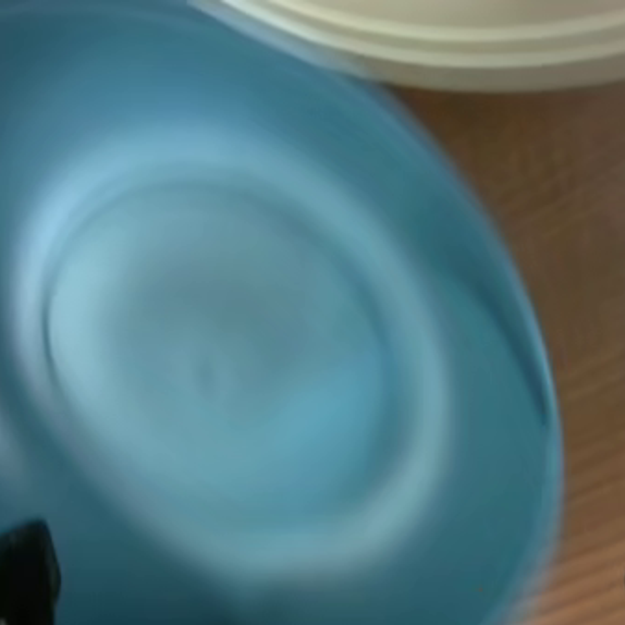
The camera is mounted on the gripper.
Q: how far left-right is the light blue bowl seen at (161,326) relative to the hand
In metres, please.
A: left by 0.062 m
